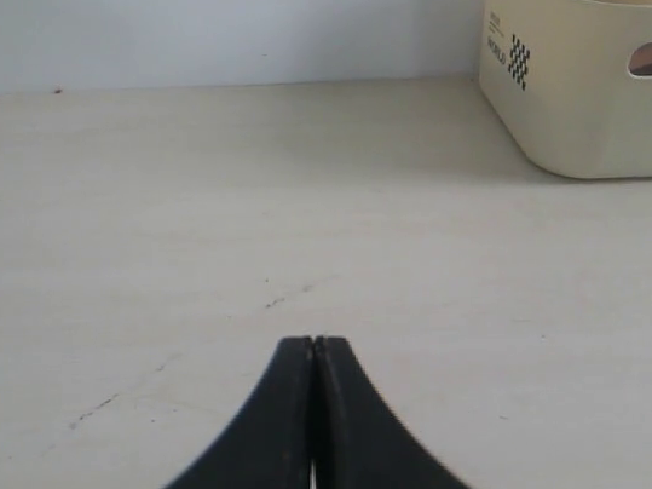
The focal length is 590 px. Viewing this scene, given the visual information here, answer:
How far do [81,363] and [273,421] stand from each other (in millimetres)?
292

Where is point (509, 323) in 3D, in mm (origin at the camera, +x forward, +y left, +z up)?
(361, -109, -47)

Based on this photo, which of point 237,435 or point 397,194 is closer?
point 237,435

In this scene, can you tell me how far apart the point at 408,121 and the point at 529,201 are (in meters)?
0.160

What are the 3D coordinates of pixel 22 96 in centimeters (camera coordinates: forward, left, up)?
(63.4, 32.7, 16.0)

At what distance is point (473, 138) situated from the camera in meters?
0.544

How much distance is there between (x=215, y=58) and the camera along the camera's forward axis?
24.56 inches

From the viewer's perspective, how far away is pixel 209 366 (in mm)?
338

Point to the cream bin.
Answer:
[592, 67]

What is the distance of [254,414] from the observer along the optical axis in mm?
86

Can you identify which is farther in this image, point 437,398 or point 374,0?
point 374,0

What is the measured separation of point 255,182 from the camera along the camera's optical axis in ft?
1.614

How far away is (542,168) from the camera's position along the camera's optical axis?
1.640 ft

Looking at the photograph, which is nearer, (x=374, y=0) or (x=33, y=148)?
(x=33, y=148)

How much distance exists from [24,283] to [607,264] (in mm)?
387

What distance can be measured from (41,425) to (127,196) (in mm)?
213

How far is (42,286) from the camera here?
1.289ft

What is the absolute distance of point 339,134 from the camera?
1.820 feet
